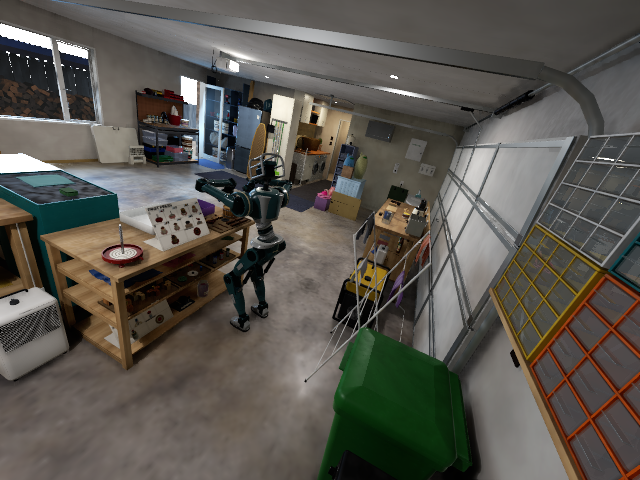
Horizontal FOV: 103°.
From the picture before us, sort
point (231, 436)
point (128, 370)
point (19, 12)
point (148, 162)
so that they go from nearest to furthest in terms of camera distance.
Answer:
1. point (231, 436)
2. point (128, 370)
3. point (19, 12)
4. point (148, 162)

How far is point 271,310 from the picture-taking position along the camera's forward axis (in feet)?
8.534

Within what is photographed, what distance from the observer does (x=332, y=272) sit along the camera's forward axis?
3542mm

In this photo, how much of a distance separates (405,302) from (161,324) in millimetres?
2683

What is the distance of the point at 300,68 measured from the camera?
142.19 inches

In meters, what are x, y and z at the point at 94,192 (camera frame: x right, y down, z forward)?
(-1.707, -0.360, 1.930)

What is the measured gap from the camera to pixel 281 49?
2791 millimetres

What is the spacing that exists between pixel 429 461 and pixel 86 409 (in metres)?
1.883

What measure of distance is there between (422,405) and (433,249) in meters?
2.778

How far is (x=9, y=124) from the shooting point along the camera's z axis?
13.637 feet

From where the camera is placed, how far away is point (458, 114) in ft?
13.595

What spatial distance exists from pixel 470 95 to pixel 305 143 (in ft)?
18.618

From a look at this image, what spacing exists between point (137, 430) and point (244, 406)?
1.966ft

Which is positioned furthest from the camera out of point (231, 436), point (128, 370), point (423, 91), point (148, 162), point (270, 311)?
point (148, 162)

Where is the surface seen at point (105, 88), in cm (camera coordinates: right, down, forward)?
(-433.0, -305.9, 514.5)

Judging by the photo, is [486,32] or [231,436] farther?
[231,436]

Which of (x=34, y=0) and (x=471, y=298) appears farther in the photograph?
(x=34, y=0)

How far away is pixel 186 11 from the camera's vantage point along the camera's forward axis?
1329mm

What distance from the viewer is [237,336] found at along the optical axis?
2219 millimetres

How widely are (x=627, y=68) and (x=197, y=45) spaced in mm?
4745

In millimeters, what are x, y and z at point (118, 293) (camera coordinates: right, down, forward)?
(-1179, 313, 1492)

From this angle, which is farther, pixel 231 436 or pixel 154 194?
pixel 154 194

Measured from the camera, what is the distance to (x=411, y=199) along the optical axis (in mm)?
4925
